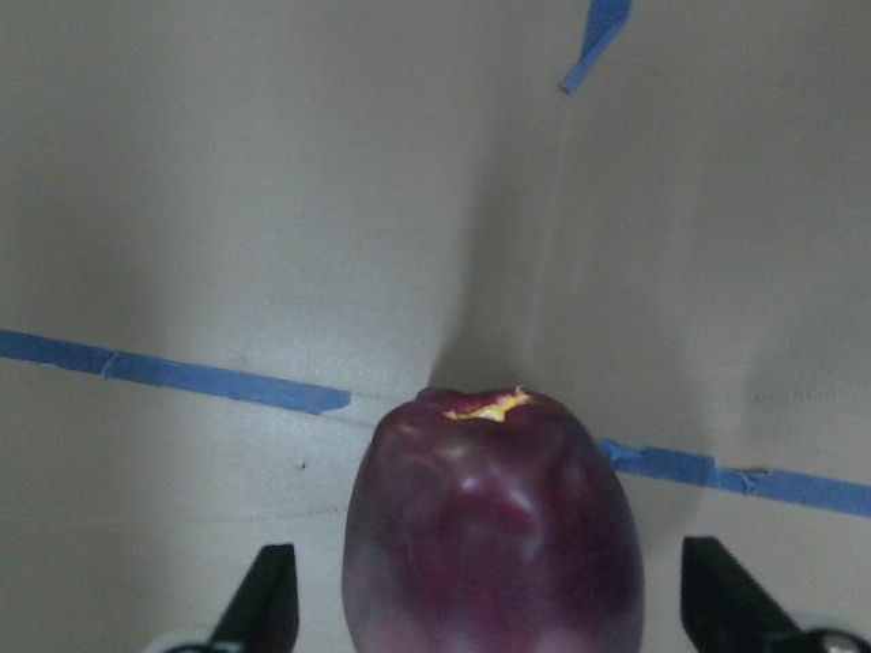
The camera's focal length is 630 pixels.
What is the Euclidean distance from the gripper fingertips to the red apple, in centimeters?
2.6 cm
